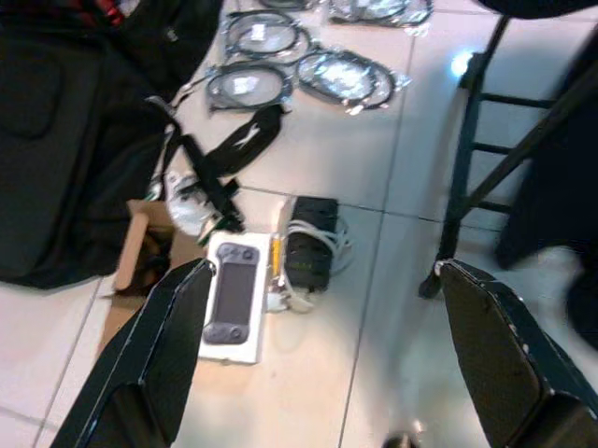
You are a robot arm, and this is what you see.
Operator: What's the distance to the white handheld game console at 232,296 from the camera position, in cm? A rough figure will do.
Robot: Estimated at 72cm.
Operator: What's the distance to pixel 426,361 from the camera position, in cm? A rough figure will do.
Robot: Estimated at 69cm.
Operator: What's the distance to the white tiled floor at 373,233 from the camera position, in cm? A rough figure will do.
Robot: Estimated at 78cm.
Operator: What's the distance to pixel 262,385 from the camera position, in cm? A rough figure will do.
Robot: Estimated at 71cm.
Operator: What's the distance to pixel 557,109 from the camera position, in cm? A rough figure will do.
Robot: Estimated at 34cm.
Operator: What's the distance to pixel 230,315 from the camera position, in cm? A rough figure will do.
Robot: Estimated at 71cm.
